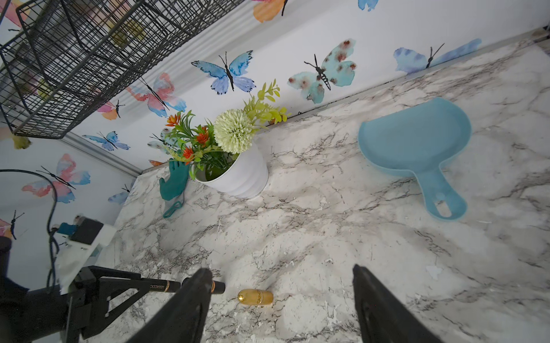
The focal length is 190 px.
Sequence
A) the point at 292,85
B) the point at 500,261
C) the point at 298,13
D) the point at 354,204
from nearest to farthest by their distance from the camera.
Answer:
1. the point at 500,261
2. the point at 354,204
3. the point at 298,13
4. the point at 292,85

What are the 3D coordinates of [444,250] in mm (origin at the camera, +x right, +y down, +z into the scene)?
(204, 91, 234)

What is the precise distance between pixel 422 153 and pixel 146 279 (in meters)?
0.477

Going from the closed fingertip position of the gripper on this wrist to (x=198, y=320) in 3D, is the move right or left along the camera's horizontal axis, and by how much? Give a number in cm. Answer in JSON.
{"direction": "left", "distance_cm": 3.5}

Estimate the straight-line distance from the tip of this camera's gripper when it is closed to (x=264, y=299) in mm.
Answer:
225

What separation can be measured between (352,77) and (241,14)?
0.250 m

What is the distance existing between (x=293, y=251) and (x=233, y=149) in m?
0.186

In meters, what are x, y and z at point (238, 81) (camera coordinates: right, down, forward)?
(-0.089, -0.195, 0.450)

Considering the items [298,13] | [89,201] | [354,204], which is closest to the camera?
[354,204]

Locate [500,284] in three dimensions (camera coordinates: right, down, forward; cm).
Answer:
(23.5, 11.2, 20.1)

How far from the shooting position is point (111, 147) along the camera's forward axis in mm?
706

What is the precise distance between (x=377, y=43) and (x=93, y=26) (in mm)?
536

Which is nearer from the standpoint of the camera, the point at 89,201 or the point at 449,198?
the point at 449,198

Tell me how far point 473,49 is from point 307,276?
1.568ft

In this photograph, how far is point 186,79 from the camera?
0.459 metres

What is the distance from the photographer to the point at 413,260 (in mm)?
243

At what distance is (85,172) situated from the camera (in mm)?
682

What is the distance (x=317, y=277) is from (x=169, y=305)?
0.847 ft

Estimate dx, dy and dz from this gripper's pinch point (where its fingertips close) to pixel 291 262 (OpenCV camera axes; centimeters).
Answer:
(2.5, 9.0, 22.1)

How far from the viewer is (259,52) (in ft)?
1.293

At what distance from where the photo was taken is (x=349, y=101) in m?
0.420

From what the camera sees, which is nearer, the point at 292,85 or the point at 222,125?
the point at 222,125

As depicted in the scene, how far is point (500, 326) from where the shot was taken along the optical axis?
18.9 centimetres

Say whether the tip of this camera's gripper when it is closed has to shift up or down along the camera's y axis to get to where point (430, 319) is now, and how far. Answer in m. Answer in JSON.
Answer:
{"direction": "down", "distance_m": 0.104}

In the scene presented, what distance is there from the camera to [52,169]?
61.6 centimetres

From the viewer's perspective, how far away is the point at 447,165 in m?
0.273

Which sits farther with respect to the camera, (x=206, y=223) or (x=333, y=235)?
(x=206, y=223)
